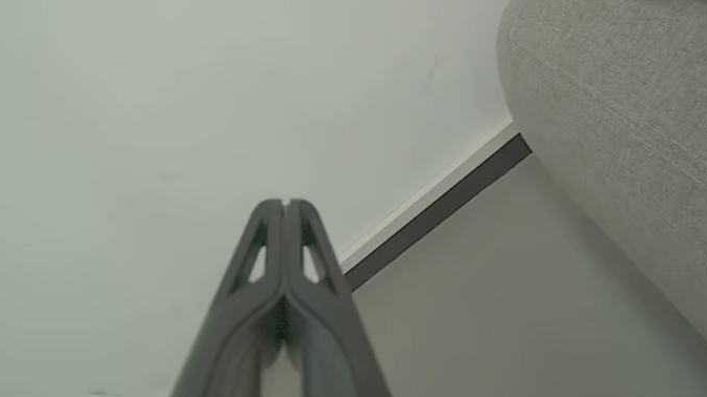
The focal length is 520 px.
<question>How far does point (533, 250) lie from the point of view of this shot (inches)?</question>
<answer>About 27.6 inches</answer>
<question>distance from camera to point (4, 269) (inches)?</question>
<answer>About 29.7 inches</answer>
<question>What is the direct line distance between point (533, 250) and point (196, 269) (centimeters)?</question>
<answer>About 50.2 centimeters</answer>
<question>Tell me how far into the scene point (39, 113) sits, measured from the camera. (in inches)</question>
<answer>About 24.8 inches</answer>
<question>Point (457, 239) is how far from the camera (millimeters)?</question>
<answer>About 804 millimeters</answer>
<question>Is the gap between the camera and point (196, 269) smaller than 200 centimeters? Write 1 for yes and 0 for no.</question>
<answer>1</answer>
